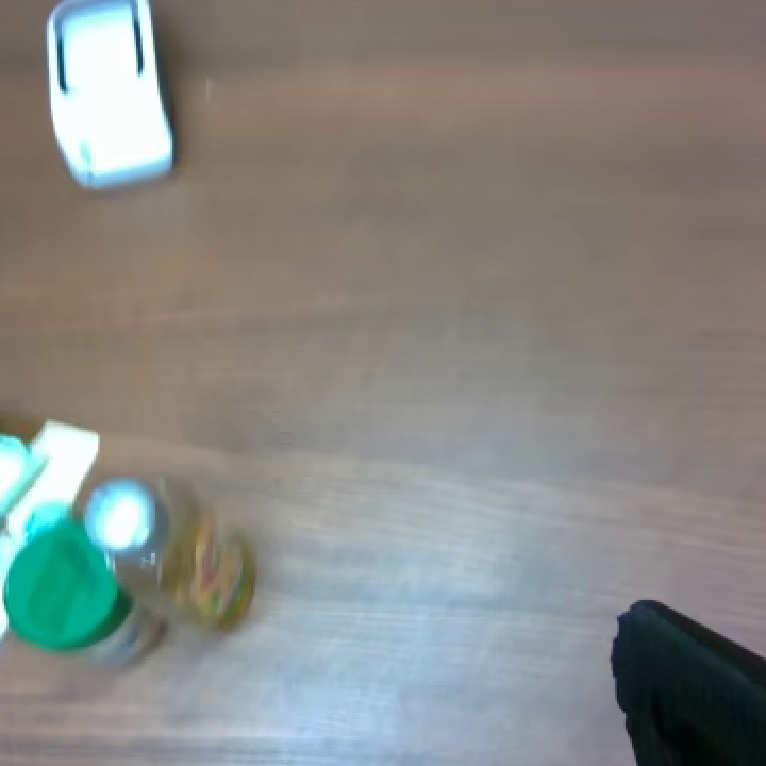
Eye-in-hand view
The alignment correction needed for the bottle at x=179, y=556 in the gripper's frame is 4.9cm to the left and 13.3cm down.
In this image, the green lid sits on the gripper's left.
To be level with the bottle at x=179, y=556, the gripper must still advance 18.1cm.
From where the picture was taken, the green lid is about 35.5cm away.
